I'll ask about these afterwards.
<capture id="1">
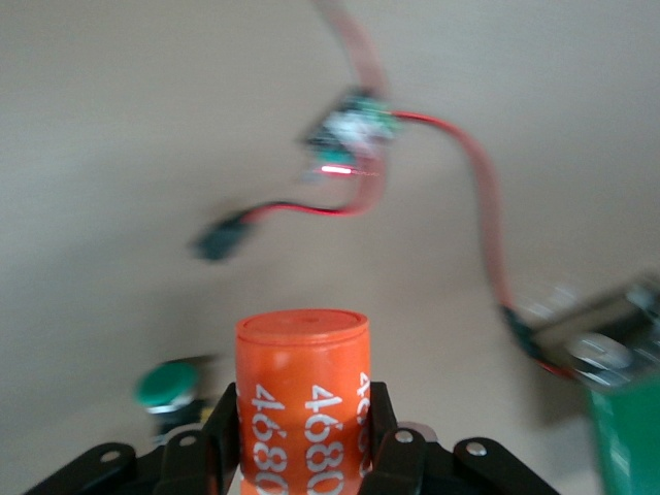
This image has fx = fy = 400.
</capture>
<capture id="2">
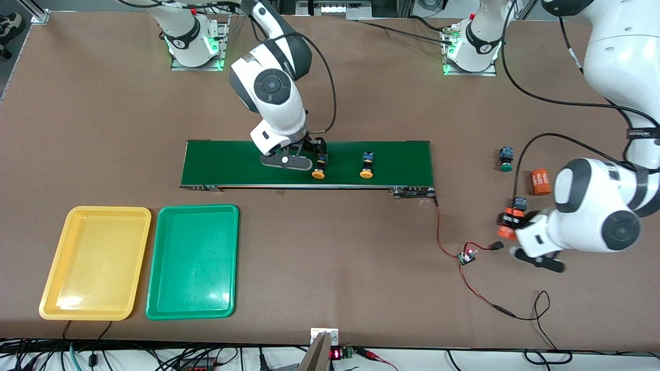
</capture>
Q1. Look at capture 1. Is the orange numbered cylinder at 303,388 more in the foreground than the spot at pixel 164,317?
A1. yes

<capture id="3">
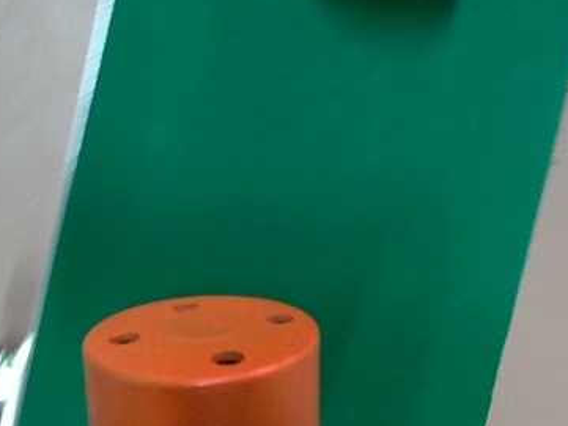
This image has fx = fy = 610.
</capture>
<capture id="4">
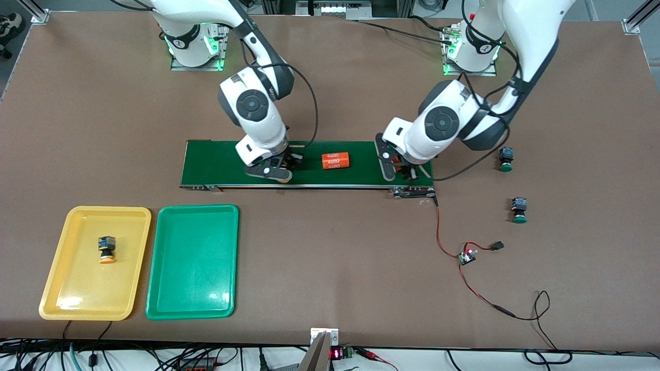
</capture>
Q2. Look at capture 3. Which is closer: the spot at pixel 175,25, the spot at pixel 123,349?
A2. The spot at pixel 123,349 is closer to the camera.

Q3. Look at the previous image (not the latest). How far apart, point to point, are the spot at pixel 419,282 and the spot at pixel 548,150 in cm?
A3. approx 5.9cm

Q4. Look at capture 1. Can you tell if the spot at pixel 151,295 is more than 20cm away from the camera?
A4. yes

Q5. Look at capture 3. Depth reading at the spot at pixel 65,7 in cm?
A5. Roughly 24.0cm from the viewpoint.

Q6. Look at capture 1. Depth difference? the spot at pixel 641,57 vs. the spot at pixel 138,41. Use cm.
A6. About 3.7cm.

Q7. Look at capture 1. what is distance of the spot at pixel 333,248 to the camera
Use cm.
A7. Estimated at 28.0cm.

